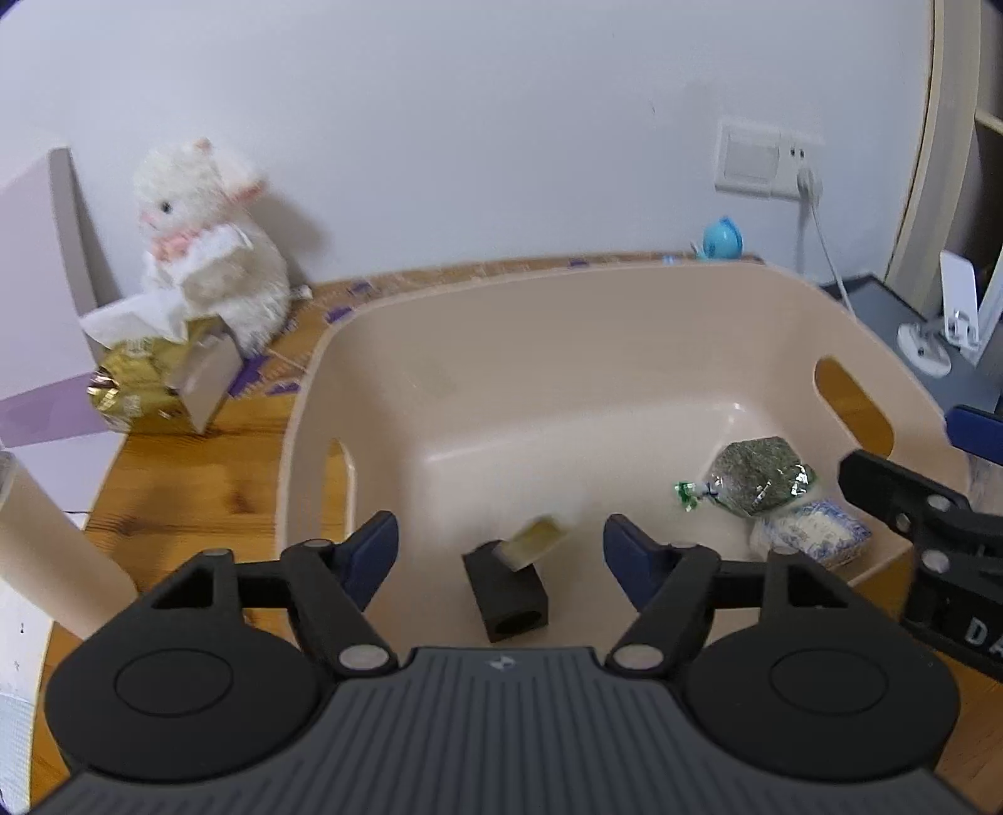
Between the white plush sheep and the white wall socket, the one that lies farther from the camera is the white wall socket.
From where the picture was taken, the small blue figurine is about 448 mm away.
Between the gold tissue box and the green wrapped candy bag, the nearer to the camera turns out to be the green wrapped candy bag.
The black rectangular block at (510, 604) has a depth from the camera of 204 mm.
